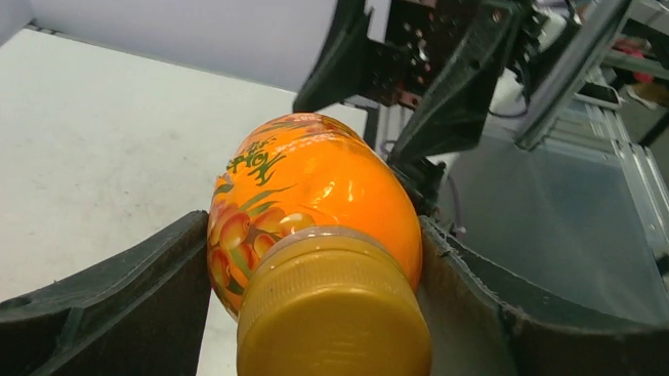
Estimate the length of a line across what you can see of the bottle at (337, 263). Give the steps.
Physical span ≈ 5.8 cm
Endpoints: (210, 276), (421, 256)
Span in pixels = √((421 − 210)² + (276 − 256)²) = 212 px
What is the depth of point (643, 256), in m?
0.768
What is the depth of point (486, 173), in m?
0.825
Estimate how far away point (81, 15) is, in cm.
88.5
